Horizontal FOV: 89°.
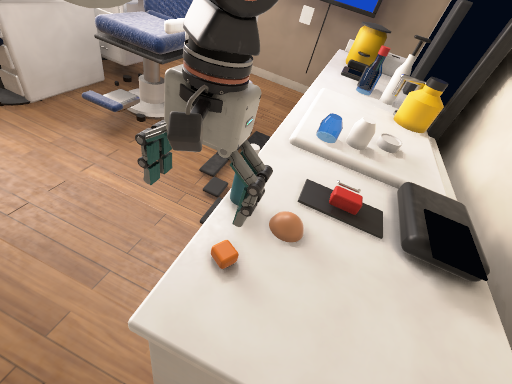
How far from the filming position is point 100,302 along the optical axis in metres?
1.365

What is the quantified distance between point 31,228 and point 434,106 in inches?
95.73

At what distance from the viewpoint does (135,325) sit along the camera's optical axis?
0.513m

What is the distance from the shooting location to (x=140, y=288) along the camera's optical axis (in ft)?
4.801

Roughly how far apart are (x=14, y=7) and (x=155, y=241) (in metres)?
2.177

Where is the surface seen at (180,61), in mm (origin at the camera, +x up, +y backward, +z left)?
(2066, -4126, 1195)

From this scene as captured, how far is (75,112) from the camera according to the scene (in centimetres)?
251.5

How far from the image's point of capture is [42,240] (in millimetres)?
1533

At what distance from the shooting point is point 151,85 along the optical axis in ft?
8.728

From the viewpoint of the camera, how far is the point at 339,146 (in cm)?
117.6

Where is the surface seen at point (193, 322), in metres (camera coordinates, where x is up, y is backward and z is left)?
(-0.270, -0.540, 0.130)

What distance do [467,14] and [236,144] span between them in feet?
8.067

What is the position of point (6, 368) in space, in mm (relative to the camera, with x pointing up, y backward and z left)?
(-745, -1100, 1053)

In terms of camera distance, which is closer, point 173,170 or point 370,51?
point 173,170

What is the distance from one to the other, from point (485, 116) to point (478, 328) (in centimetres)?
124.0

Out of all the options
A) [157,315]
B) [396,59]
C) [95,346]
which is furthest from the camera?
[396,59]

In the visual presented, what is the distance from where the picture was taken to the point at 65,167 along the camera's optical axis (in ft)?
6.501

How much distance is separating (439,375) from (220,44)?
2.544ft

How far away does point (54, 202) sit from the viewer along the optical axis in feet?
5.701

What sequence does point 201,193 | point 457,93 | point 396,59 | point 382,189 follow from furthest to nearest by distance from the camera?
1. point 396,59
2. point 201,193
3. point 457,93
4. point 382,189

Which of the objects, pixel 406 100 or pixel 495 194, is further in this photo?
pixel 406 100

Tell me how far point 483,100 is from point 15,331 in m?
2.696

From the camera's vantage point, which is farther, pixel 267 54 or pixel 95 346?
pixel 267 54
